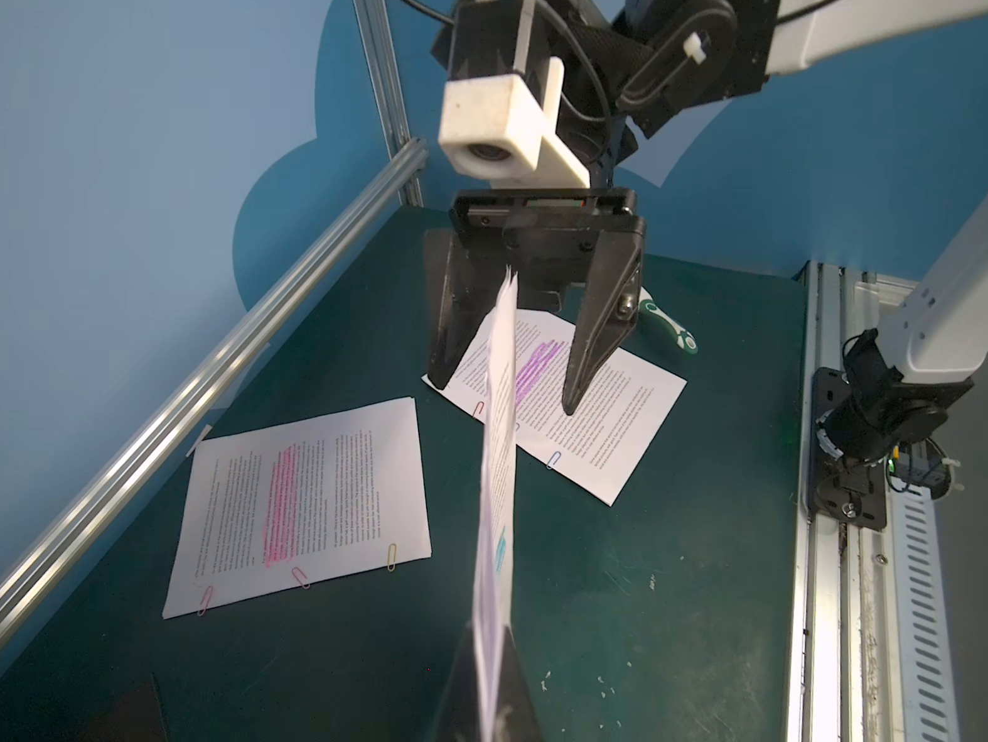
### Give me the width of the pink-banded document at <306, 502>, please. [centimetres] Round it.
21 centimetres

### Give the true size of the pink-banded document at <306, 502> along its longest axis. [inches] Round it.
11 inches

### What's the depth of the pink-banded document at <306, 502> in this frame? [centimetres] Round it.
51 centimetres

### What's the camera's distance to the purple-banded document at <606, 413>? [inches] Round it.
22 inches

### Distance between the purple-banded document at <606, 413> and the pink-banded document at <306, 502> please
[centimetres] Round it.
39 centimetres

